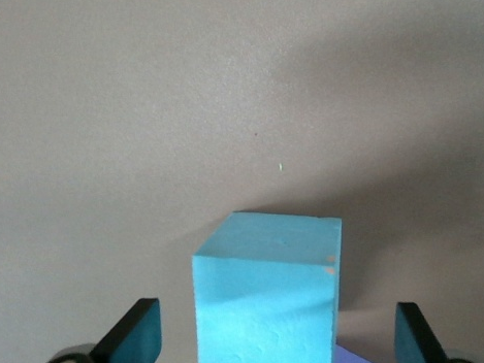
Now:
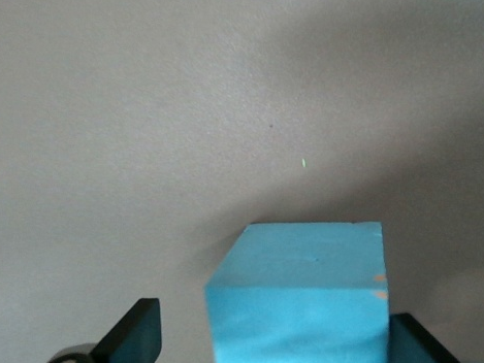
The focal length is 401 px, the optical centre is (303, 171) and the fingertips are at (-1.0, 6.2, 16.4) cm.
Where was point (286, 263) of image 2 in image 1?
[259, 243]
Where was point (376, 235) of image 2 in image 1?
[335, 228]
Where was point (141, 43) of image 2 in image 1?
[152, 56]
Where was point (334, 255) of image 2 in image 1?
[299, 240]
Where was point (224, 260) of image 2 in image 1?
[209, 237]
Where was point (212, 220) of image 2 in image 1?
[200, 208]
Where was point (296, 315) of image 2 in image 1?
[263, 283]
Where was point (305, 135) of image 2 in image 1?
[284, 144]
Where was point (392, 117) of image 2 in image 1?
[357, 134]
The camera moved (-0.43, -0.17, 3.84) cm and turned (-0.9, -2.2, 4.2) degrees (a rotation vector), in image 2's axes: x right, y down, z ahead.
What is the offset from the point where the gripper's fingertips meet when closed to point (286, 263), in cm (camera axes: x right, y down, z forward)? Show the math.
Same point in image 1: (259, 243)
Lens distortion: small
Without the rotation = (259, 243) rotated by (0.9, 2.2, -4.2) degrees = (280, 239)
Shift in y = 239 − 263 = -24 px
Pixels from centre = 239 − 171 = 68 px
Depth = (focal length × move down − pixels from centre × move ahead) ÷ shift = (401 × (-0.17) − 68 × 3.84) ÷ (-24) = (-68.17 − 261.12) ÷ (-24) = -329.29 ÷ (-24) = 13.7 cm
Right of the camera = (x − centre x) × depth ÷ focal length = (286 − 303) × 13.7 ÷ 401 = -0.6 cm
Down from the camera = (y − centre y) × depth ÷ focal length = (263 − 171) × 13.7 ÷ 401 = 3.1 cm
Offset = (right, down, depth) − fingertips = (-0.6, 3.1, 13.7) − (-1.0, 6.2, 16.4) = (0.4, -3.1, -2.7) cm
Between the fingers? no
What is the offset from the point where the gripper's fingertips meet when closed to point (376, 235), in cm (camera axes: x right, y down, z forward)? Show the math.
Same point in image 1: (335, 228)
Lens distortion: small
Without the rotation = (335, 228) rotated by (0.9, 2.2, -4.2) degrees = (354, 219)
Shift in x = 354 − 376 = -22 px
Pixels from centre = 354 − 303 = 51 px
Depth = (focal length × move right − pixels from centre × move ahead) ÷ shift = (401 × (-0.43) − 51 × 3.84) ÷ (-22) = (-172.43 − 195.84) ÷ (-22) = -368.27 ÷ (-22) = 16.7 cm
Right of the camera = (x − centre x) × depth ÷ focal length = (376 − 303) × 16.7 ÷ 401 = 3.0 cm
Down from the camera = (y − centre y) × depth ÷ focal length = (235 − 171) × 16.7 ÷ 401 = 2.7 cm
Offset = (right, down, depth) − fingertips = (3.0, 2.7, 16.7) − (-1.0, 6.2, 16.4) = (4.0, -3.5, 0.3) cm
Between the fingers? no
